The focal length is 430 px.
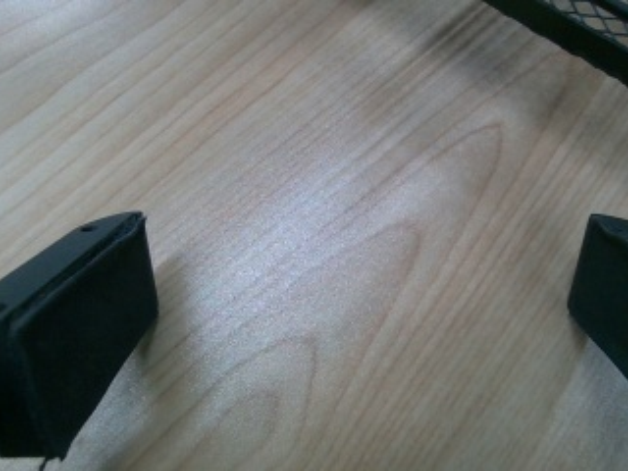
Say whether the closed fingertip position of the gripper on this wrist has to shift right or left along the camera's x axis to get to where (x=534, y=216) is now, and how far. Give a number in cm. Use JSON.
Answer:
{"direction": "right", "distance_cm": 4.6}

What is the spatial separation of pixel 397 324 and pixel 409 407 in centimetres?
1.9

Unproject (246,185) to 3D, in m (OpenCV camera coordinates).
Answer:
(-0.019, -0.014, 0.125)

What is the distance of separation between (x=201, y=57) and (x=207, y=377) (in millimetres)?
102

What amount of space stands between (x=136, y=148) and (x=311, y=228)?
5.9cm

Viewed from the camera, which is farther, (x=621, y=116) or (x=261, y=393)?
(x=621, y=116)

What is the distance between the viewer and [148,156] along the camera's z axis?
0.130m

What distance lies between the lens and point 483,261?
11.1 cm

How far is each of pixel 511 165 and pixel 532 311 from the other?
0.144 ft

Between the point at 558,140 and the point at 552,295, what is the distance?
0.050m

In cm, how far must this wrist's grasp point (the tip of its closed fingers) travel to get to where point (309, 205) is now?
2.3

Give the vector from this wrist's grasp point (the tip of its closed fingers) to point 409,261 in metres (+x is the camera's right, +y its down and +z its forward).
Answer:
(0.010, 0.005, 0.002)

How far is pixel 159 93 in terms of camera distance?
13.8cm

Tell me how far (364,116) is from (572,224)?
68 mm

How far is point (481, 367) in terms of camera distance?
0.100m

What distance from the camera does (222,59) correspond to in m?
0.142

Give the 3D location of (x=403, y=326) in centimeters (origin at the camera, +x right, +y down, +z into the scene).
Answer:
(2.2, 2.3, 10.6)

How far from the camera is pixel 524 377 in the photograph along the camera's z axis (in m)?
0.098

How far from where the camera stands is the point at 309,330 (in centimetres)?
10.6

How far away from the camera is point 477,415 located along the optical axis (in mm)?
97

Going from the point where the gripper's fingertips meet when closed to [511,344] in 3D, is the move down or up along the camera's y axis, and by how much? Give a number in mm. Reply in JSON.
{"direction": "down", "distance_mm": 25}

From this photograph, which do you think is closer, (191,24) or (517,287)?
(517,287)

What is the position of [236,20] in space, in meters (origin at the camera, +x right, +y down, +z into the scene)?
(-0.027, -0.075, 0.149)

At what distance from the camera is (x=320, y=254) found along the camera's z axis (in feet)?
0.377
